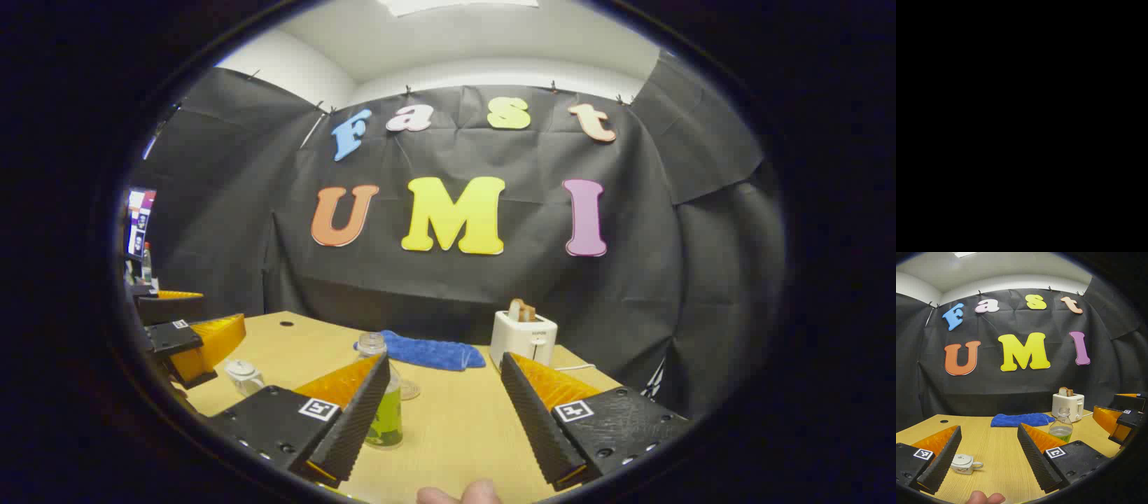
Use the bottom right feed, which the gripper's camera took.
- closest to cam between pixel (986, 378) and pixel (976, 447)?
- Pixel (976, 447).
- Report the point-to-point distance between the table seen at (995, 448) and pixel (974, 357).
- 66.8 centimetres.
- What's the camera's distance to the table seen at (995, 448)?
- 32.6 centimetres.
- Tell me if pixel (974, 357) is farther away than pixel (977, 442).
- Yes.
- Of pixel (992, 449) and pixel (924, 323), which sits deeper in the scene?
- Pixel (924, 323).
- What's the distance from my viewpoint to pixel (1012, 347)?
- 74.1 centimetres.
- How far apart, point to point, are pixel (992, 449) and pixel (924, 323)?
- 128.8 centimetres.
